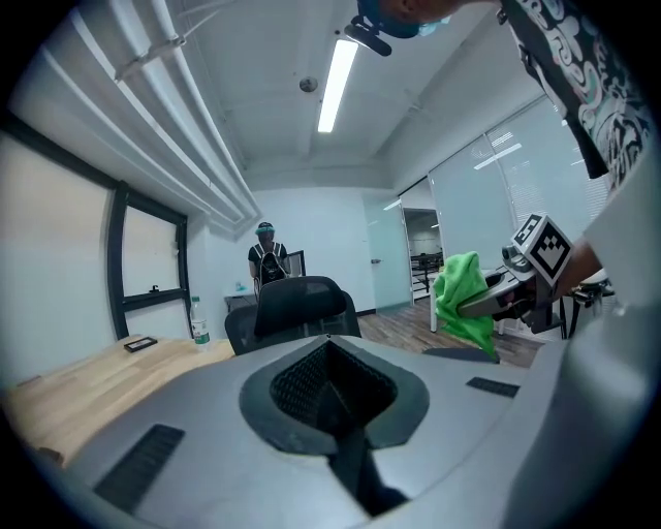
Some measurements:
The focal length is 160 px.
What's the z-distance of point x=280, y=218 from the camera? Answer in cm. Looks like 259.6 cm.
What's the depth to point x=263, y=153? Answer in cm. I'd say 251.9 cm.
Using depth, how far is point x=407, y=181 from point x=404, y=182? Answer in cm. Straight line: 8.7 cm.
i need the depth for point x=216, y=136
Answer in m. 0.778 m or so.
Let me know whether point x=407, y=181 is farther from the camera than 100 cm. Yes
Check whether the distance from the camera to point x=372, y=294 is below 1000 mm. No
